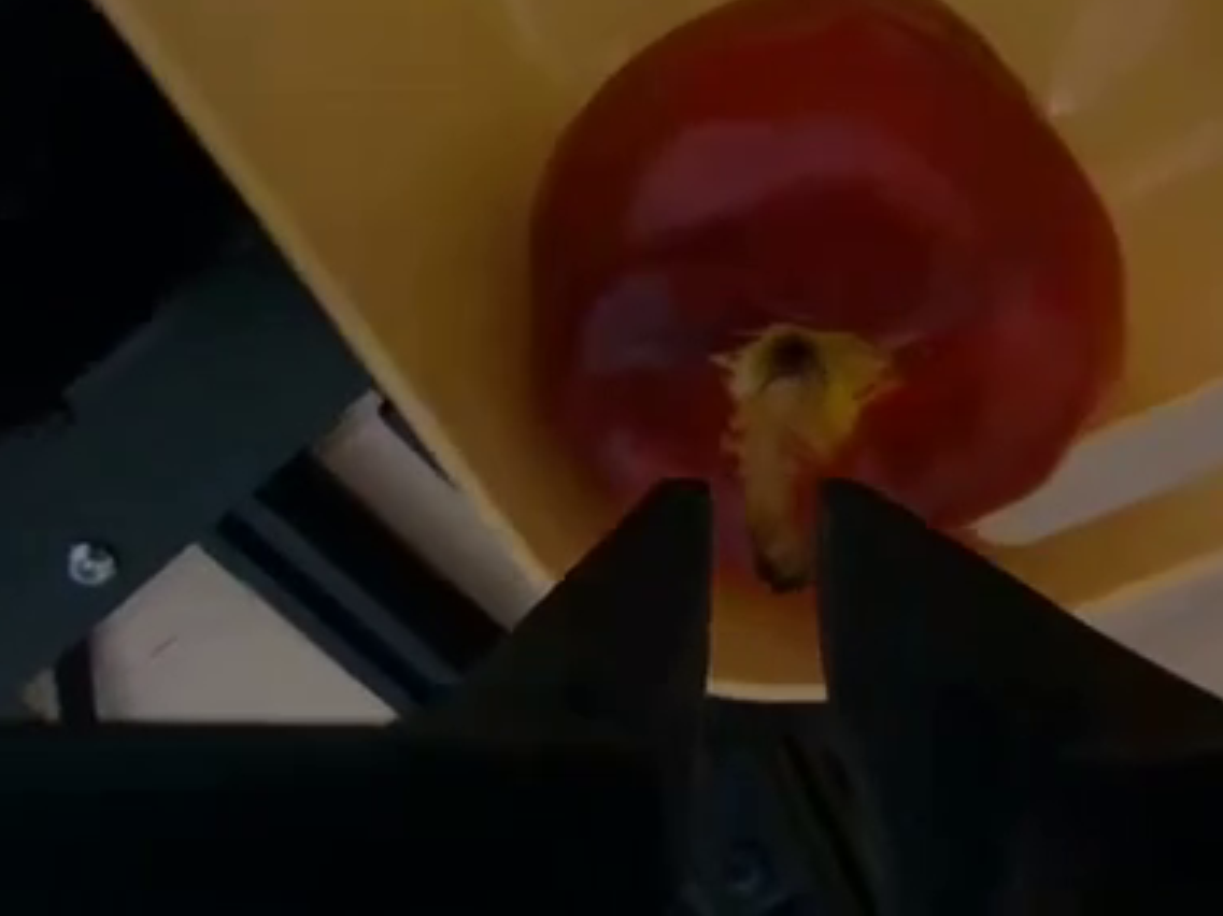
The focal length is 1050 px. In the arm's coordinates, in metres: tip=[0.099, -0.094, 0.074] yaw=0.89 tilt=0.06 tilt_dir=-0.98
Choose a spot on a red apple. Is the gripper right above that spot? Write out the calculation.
Red apple: at (824, 240)
Going straight down, the gripper lands at: (765, 476)
Gap right in the image ≈ 0.005 m
Gap up in the image ≈ 0.027 m
Image right, in the arm's axes = (cos(yaw), sin(yaw)) = (cos(0.89), sin(0.89)) = (0.629, 0.777)
Image up, in the arm's axes = (-sin(yaw), cos(yaw)) = (-0.777, 0.629)
Move = gap right × image right + gap up × image up = 0.005 × (0.629, 0.777) + 0.027 × (-0.777, 0.629) = (-0.018, 0.021) m
New position = tip + move = (0.099, -0.094) + (-0.018, 0.021) = (0.081, -0.073) m
Distance to move = √((-0.018)² + 0.021²) = 0.028 m
Lined up (within 0.02 m)? 0.028 ≥ 0.02, so no
